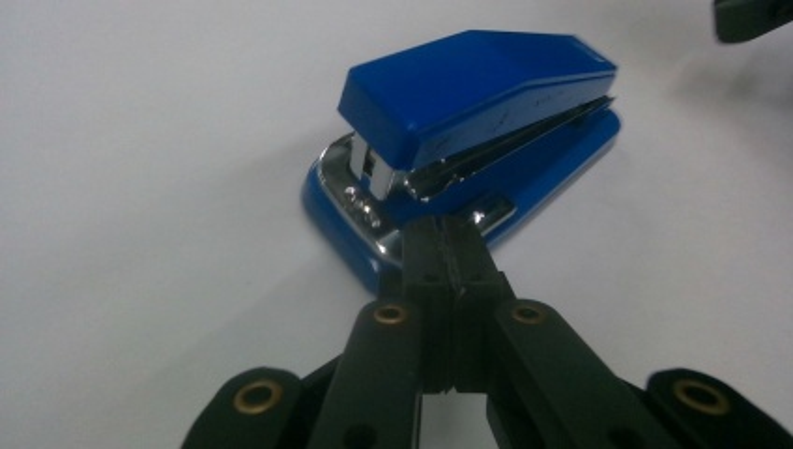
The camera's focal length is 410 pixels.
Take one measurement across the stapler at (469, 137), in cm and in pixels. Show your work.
True size ≈ 11.7 cm
Opposite edges: (303, 201), (612, 82)
Size in pixels = sqrt((612 - 303)^2 + (201 - 82)^2) = 331 px
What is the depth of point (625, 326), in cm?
12.7
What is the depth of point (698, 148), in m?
0.183
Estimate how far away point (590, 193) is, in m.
0.158
